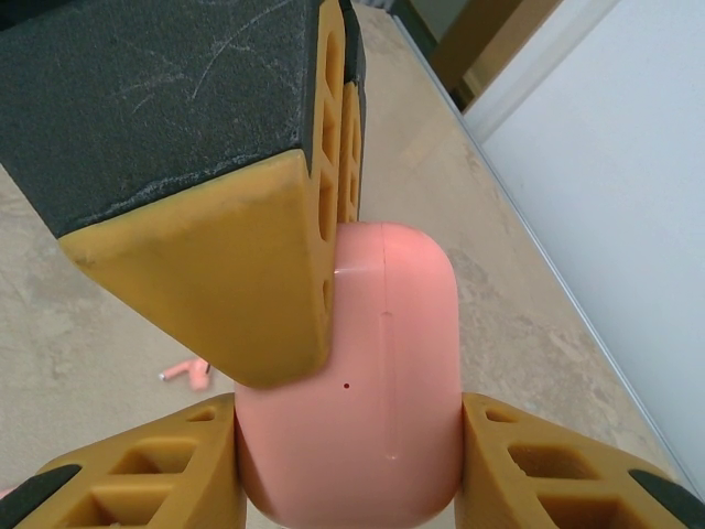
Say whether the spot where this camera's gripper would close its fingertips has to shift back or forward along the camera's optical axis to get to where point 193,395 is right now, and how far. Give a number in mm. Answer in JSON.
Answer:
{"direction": "forward", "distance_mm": 192}

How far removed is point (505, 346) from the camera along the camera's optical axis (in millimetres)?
443

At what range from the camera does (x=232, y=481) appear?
0.08m

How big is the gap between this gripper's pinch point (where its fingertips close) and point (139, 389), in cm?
22.9

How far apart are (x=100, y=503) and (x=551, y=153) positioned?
691mm

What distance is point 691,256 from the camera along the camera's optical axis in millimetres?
510

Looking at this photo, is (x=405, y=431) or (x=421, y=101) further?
(x=421, y=101)

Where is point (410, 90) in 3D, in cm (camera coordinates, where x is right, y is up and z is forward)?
(8.7, 24.6, 62.4)

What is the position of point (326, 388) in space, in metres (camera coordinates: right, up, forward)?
(-0.004, -0.023, 0.078)

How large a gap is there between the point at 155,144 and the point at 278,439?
54 mm

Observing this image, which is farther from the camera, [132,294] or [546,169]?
[546,169]

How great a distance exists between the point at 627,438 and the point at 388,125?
0.45 meters

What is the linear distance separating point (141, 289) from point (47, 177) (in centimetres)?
1.9

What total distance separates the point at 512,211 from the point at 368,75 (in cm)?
26.9

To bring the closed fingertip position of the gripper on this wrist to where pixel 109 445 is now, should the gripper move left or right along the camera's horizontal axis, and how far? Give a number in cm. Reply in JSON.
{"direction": "left", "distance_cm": 4.0}

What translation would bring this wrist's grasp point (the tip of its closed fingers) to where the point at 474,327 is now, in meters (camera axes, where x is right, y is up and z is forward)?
(0.125, -0.033, 0.343)

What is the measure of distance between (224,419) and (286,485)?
1.7cm

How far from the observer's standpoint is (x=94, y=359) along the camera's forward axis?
270 mm

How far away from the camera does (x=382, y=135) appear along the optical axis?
1.756 feet

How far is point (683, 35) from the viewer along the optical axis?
0.49m

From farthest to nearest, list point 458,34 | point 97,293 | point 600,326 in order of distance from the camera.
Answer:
point 458,34, point 600,326, point 97,293

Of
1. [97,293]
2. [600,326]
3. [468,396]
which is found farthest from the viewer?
[600,326]

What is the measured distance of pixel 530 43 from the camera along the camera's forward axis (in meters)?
0.64

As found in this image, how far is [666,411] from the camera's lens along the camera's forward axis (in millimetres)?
553

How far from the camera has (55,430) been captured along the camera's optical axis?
0.24m

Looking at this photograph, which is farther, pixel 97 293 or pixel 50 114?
pixel 97 293

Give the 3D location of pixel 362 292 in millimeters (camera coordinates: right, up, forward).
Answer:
(2, -5, 78)
